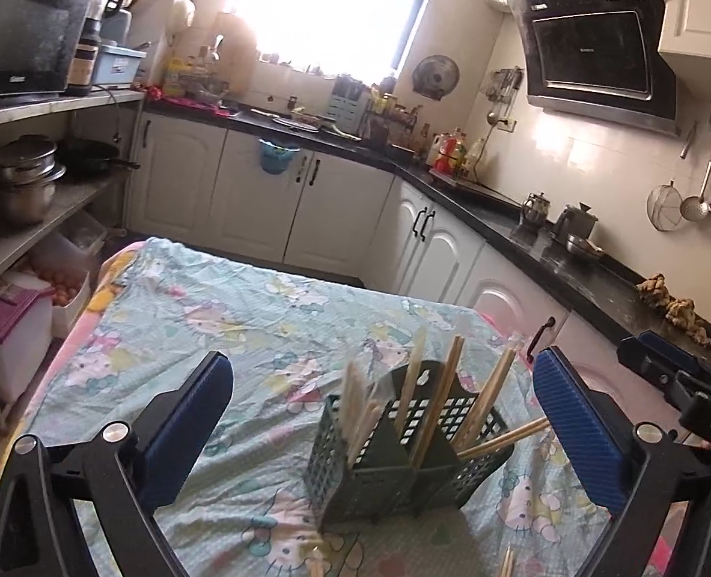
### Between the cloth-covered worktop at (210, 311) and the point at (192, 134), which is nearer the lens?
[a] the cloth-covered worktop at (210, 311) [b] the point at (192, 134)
[a]

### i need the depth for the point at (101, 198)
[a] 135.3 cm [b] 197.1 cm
[a]

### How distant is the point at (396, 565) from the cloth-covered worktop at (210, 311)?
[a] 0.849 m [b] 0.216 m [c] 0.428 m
[c]

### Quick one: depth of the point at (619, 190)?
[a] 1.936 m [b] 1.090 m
[b]

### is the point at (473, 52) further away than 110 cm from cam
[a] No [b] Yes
[b]

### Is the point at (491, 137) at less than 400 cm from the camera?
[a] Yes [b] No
[a]

